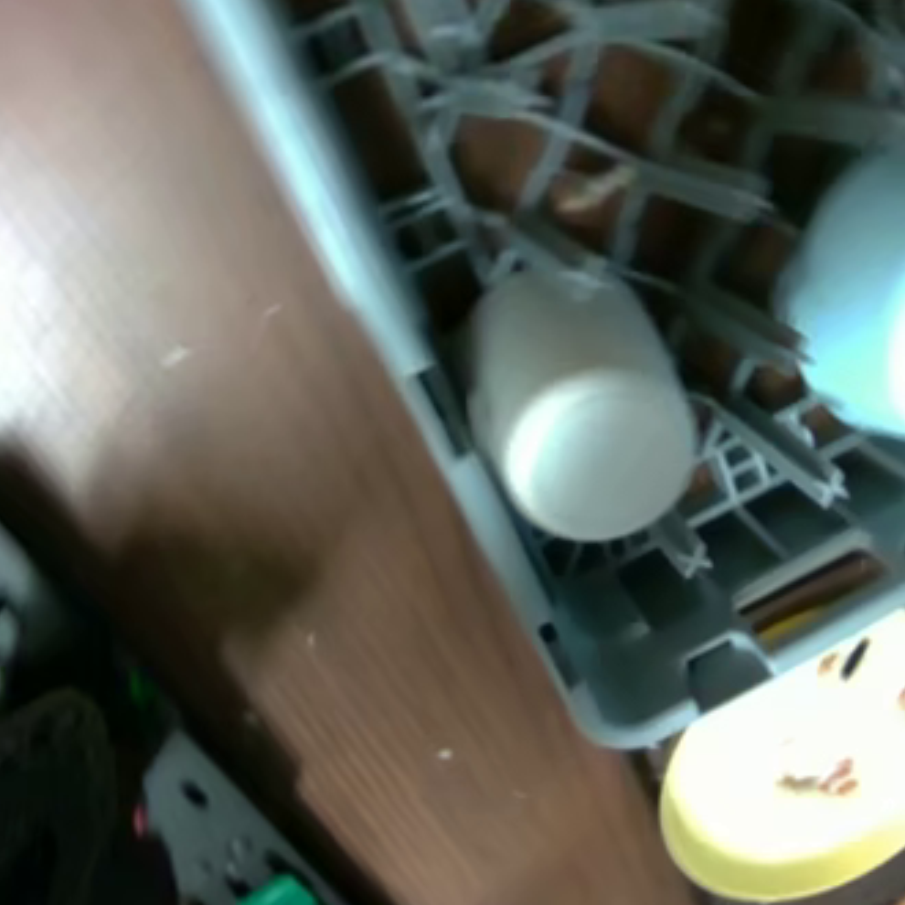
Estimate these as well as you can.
Which side should the gripper move toward to increase its distance from the small white cup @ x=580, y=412?
left

Would advancing the gripper 400 mm along its pointing direction carry the fingertips beyond the point level with the small white cup? Yes or no?
yes

